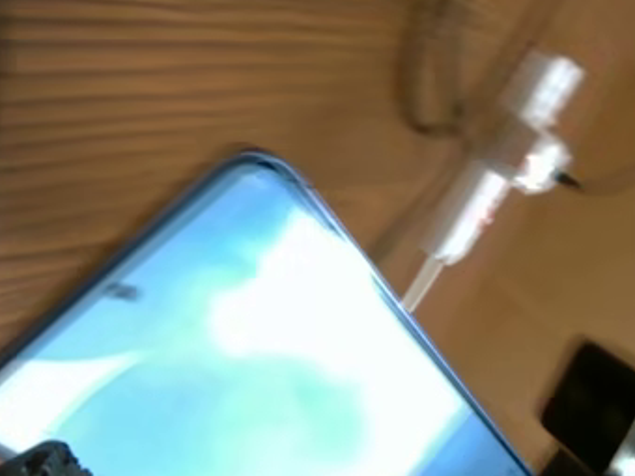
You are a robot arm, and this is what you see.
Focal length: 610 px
pixel (245, 155) or pixel (213, 25) nearer to camera It looks like pixel (213, 25) is nearer.
pixel (253, 206) or pixel (131, 126) nearer to camera It looks like pixel (131, 126) is nearer.
pixel (198, 180) or pixel (465, 318) nearer to camera It looks like pixel (198, 180) is nearer.
Range to pixel (338, 36)? About 262 mm.
Could you tell me how far apart pixel (338, 36) and pixel (213, 25) really are? Around 72 mm, point to point.
